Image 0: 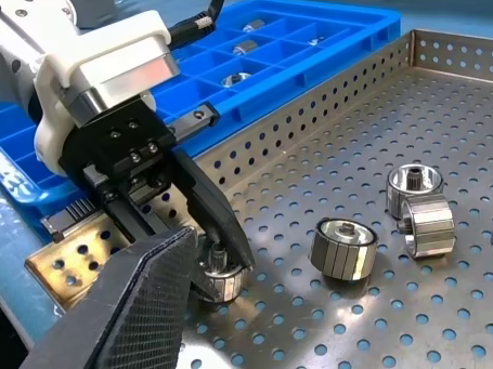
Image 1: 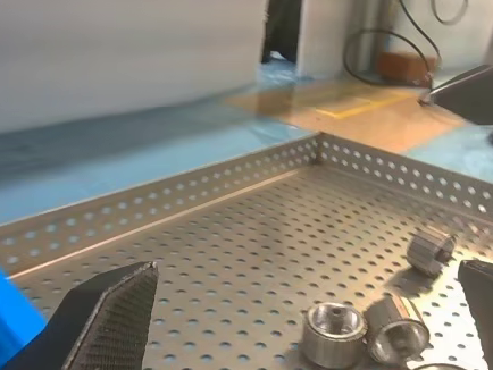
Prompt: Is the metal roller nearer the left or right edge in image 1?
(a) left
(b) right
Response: (b) right

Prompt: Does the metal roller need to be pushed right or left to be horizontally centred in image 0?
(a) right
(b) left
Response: (b) left

